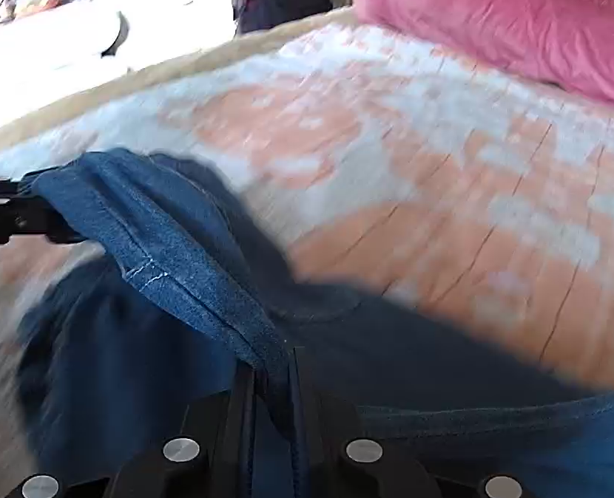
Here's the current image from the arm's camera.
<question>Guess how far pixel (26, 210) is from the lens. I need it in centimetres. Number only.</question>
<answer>17.1</answer>
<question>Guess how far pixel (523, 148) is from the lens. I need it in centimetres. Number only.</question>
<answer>45.2</answer>
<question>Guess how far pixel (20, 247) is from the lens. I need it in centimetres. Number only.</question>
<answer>32.4</answer>
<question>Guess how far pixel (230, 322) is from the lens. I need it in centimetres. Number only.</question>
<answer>11.9</answer>
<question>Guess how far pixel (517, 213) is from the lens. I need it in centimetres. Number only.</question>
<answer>35.8</answer>
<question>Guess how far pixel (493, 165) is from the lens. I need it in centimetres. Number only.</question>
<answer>41.9</answer>
